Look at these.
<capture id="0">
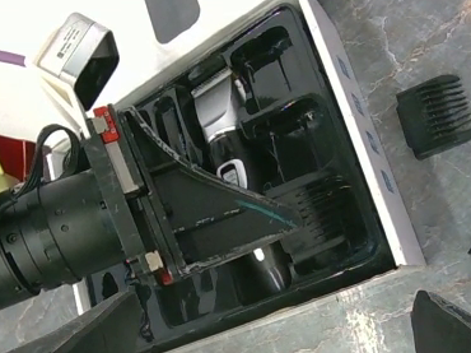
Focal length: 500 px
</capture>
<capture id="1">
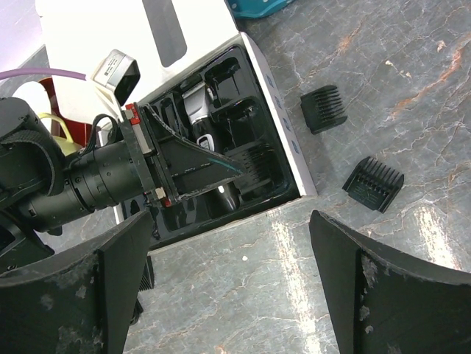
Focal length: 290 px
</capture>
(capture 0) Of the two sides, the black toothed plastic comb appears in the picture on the right.
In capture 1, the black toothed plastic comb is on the right.
